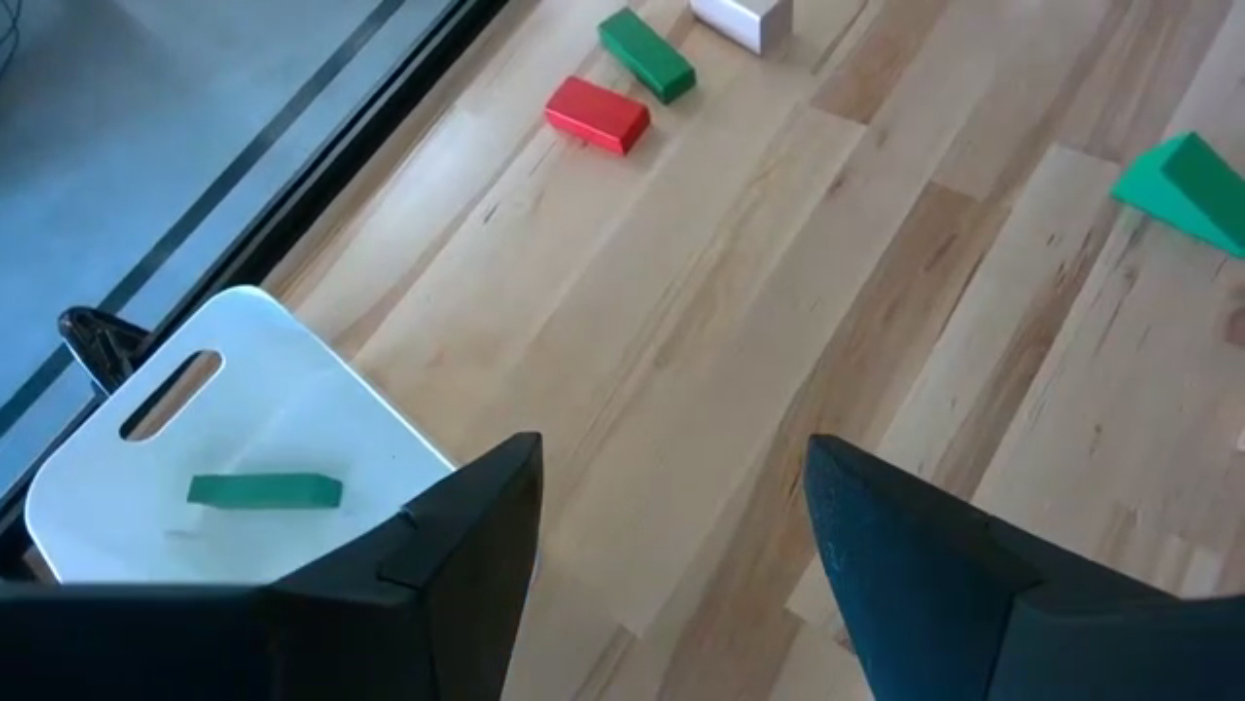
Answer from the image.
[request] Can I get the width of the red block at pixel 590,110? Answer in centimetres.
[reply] 3.4 cm
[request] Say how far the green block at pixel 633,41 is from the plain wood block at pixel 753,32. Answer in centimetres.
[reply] 7.6 cm
